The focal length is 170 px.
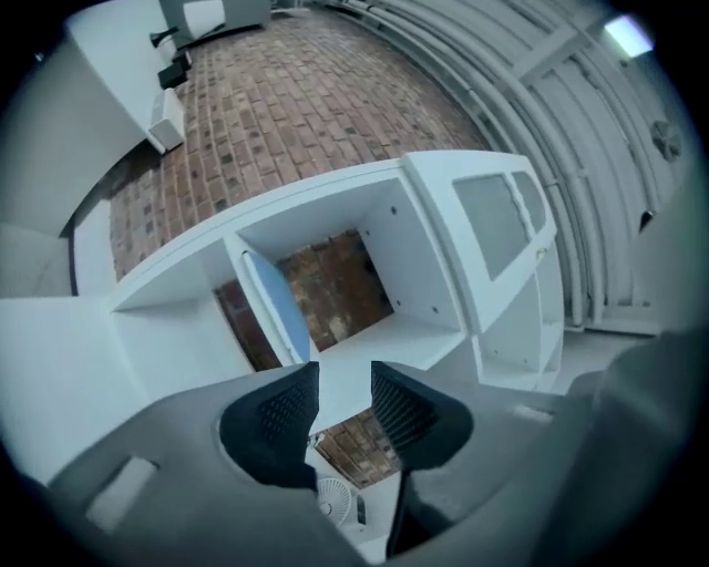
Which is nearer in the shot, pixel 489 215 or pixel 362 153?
pixel 489 215

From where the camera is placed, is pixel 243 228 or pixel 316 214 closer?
pixel 243 228

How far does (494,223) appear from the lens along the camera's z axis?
25.3cm

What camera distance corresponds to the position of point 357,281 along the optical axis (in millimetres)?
507

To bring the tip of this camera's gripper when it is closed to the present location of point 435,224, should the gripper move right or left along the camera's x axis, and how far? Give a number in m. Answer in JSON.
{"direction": "right", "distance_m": 0.113}

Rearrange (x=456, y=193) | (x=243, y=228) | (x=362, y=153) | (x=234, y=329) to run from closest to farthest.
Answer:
(x=243, y=228) → (x=456, y=193) → (x=234, y=329) → (x=362, y=153)

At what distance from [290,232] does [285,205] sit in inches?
3.10

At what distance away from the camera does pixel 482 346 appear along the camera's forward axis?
54.9 cm

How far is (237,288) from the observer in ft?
1.408

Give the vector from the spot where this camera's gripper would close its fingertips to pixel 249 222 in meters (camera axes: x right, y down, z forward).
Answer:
(-0.121, -0.119, 0.055)

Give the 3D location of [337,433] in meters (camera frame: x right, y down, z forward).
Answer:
(-0.049, 0.540, 0.470)

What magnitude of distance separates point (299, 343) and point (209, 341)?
12.37 inches

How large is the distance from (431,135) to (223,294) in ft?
3.612

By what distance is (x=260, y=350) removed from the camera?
43.7 centimetres

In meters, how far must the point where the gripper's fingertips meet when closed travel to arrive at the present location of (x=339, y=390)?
0.167

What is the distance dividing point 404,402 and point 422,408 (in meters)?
0.015

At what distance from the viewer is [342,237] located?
50.1 cm

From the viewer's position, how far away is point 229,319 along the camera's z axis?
41.9 cm

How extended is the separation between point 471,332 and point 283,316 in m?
0.283

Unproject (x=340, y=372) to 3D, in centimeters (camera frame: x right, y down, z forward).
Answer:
(-1.9, 16.6, 27.9)

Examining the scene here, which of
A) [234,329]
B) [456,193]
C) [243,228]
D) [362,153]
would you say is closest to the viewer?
[243,228]

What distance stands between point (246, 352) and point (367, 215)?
0.500 metres

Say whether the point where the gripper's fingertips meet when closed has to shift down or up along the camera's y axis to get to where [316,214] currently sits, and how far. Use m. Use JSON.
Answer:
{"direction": "up", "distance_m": 0.149}

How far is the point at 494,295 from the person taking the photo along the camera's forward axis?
0.227 metres

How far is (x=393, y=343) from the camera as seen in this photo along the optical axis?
300 mm

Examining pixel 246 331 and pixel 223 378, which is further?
pixel 246 331

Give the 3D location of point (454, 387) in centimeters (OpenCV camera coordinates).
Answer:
(4.9, 5.1, 6.5)
